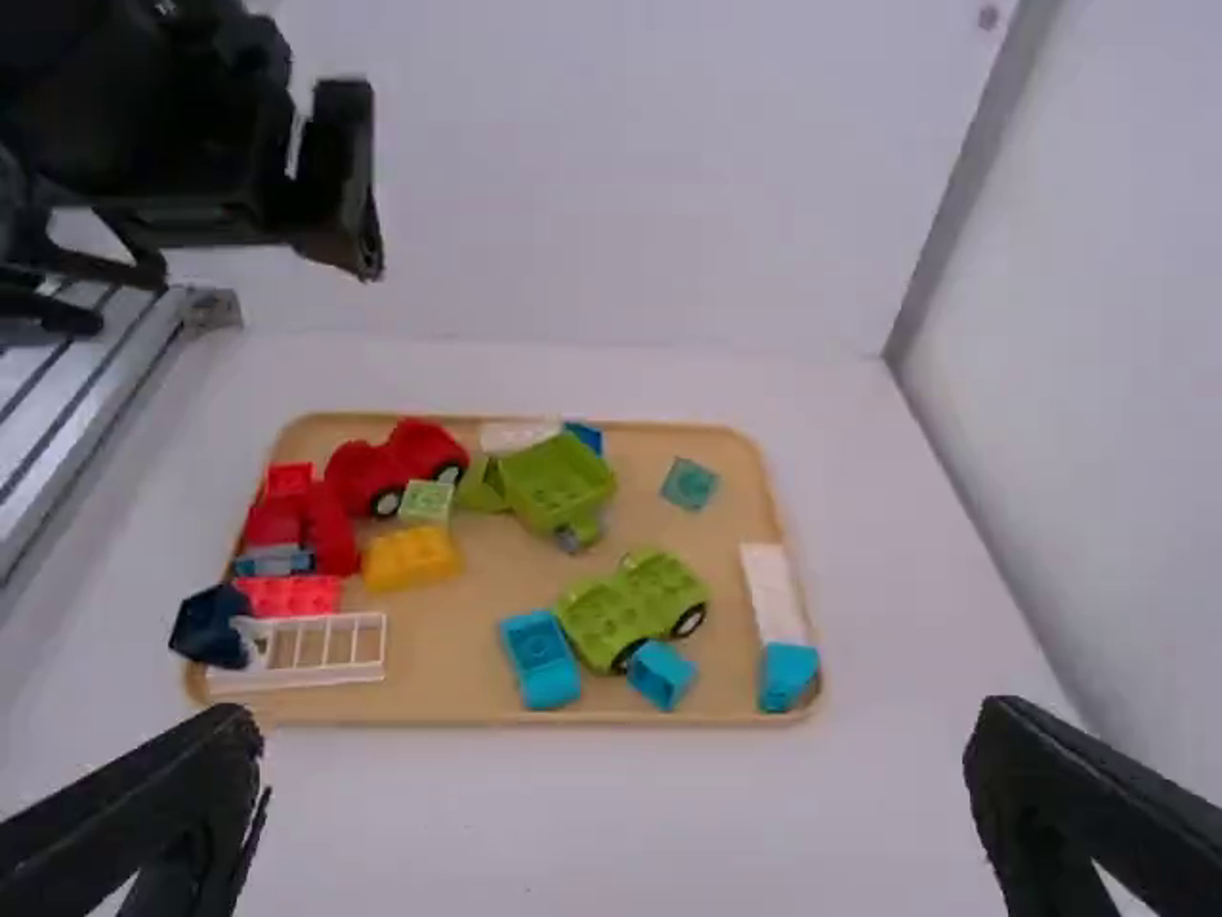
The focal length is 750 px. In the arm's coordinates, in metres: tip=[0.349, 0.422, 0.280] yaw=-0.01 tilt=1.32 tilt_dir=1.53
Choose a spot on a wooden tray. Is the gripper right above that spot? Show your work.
Wooden tray: pixel (447, 667)
Going straight down, the gripper lands: below the image
Gap right in the image ≈ -0.070 m
Gap up in the image ≈ 0.215 m
Image right, in the arm's axes = (cos(yaw), sin(yaw)) = (cos(-0.01), sin(-0.01)) = (1.000, -0.010)
Image up, in the arm's axes = (-sin(yaw), cos(yaw)) = (0.010, 1.000)
Move = gap right · image right + gap up · image up = -0.070 · (1.000, -0.010) + 0.215 · (0.010, 1.000) = (-0.068, 0.216) m
New position = tip + move = (0.349, 0.422) + (-0.068, 0.216) = (0.281, 0.638) m
Distance to move = √((-0.068)² + 0.216²) = 0.226 m
Lined up (within 0.02 m)? 0.226 ≥ 0.02, so no
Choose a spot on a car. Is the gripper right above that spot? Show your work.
Car: pixel (652, 600)
Going straight down, the gripper lands: below the image
Gap right in the image ≈ 0.052 m
Gap up in the image ≈ 0.257 m
Image right, in the arm's axes = (cos(yaw), sin(yaw)) = (cos(-0.01), sin(-0.01)) = (1.000, -0.010)
Image up, in the arm's axes = (-sin(yaw), cos(yaw)) = (0.010, 1.000)
Move = gap right · image right + gap up · image up = 0.052 · (1.000, -0.010) + 0.257 · (0.010, 1.000) = (0.055, 0.256) m
New position = tip + move = (0.349, 0.422) + (0.055, 0.256) = (0.404, 0.678) m
Distance to move = √(0.055² + 0.256²) = 0.262 m
Lined up (within 0.02 m)? 0.262 ≥ 0.02, so no
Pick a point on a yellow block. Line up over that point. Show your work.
Yellow block: pixel (417, 554)
Going straight down, the gripper lands: below the image
Gap right in the image ≈ -0.100 m
Gap up in the image ≈ 0.283 m
Image right, in the arm's axes = (cos(yaw), sin(yaw)) = (cos(-0.01), sin(-0.01)) = (1.000, -0.010)
Image up, in the arm's axes = (-sin(yaw), cos(yaw)) = (0.010, 1.000)
Move = gap right · image right + gap up · image up = -0.100 · (1.000, -0.010) + 0.283 · (0.010, 1.000) = (-0.097, 0.284) m
New position = tip + move = (0.349, 0.422) + (-0.097, 0.284) = (0.252, 0.706) m
Distance to move = √((-0.097)² + 0.284²) = 0.300 m
Lined up to begin with (within 0.02 m)? 0.300 ≥ 0.02, so no
